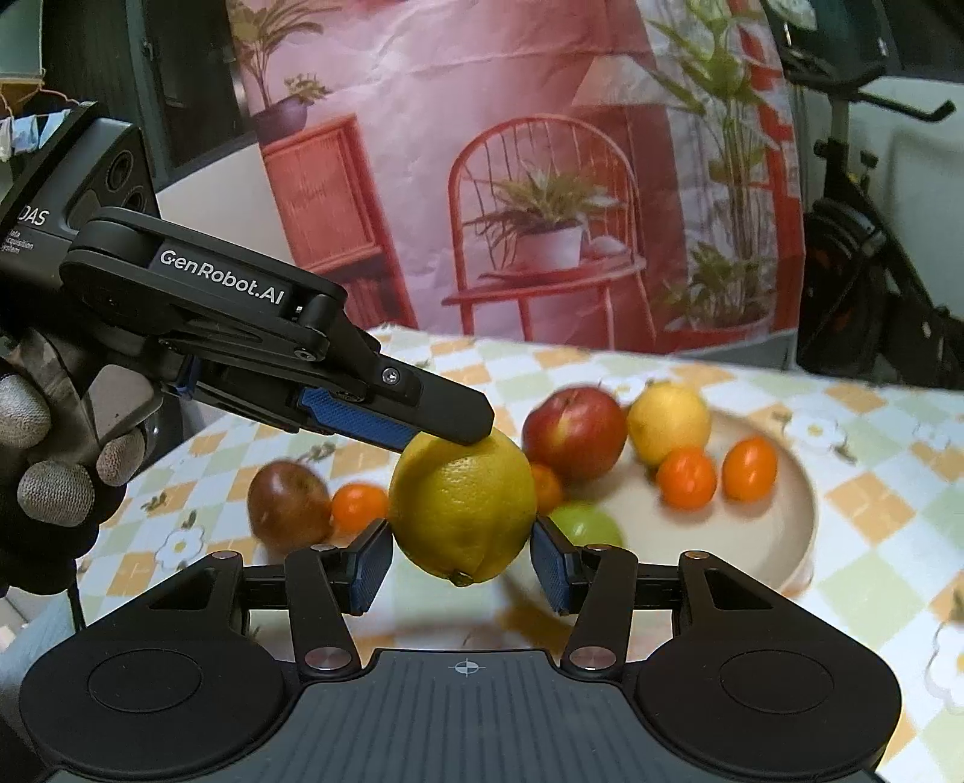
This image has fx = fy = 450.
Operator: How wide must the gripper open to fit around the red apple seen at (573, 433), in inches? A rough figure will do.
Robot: 2 in
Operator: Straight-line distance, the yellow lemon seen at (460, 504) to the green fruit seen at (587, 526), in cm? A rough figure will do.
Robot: 9 cm
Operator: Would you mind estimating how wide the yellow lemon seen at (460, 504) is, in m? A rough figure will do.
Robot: 0.05 m
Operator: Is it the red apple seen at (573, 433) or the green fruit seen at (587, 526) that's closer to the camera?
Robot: the green fruit
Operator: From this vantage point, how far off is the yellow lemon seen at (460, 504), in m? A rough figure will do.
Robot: 0.13 m
